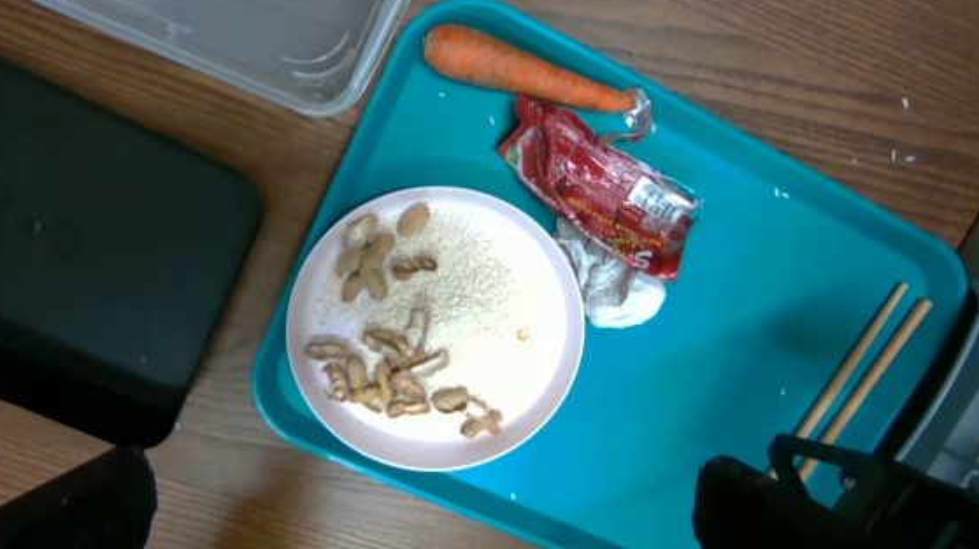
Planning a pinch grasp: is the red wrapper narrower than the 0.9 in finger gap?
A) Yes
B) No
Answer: B)
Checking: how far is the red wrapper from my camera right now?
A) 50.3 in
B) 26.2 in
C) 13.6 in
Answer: C)
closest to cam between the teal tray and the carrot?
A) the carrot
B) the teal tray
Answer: A)
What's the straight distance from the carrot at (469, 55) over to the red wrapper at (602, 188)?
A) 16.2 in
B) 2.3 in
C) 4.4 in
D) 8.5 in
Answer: C)
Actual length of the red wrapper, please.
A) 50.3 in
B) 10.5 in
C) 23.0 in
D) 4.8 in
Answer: D)
